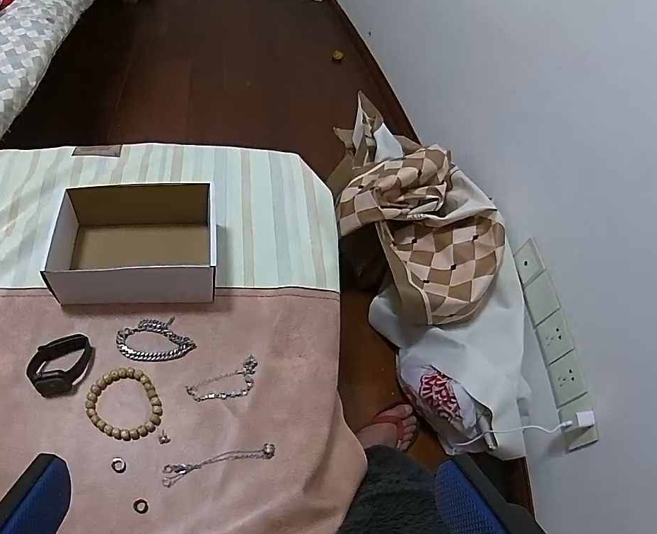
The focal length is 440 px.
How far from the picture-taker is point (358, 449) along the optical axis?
457 millimetres

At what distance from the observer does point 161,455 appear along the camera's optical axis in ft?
1.178

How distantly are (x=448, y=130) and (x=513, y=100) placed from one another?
31.8 centimetres

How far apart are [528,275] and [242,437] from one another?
0.741 meters

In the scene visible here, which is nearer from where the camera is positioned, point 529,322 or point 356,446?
point 356,446

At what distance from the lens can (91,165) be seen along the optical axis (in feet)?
1.775

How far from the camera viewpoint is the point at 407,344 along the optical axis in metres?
0.923

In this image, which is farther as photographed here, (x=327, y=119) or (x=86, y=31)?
(x=86, y=31)

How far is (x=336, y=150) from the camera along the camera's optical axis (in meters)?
1.393

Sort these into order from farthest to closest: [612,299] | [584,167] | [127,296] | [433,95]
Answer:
[433,95]
[584,167]
[612,299]
[127,296]

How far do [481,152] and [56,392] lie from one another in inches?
41.68

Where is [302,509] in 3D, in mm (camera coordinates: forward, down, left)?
(360, 223, 18)

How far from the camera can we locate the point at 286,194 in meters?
0.580

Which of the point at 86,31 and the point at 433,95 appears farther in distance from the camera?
the point at 86,31

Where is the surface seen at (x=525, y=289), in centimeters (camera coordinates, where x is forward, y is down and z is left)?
(89.7, 3.6, -43.9)

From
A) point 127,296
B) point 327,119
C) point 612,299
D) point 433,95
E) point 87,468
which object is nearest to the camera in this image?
point 87,468

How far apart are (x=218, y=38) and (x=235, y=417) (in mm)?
1793

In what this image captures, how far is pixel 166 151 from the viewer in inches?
23.10

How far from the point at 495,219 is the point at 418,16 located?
868 millimetres

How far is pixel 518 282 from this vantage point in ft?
2.966

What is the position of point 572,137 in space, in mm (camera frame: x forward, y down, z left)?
(745, -269, -490)

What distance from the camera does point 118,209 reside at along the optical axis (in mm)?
476

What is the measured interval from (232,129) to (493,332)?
38.90 inches
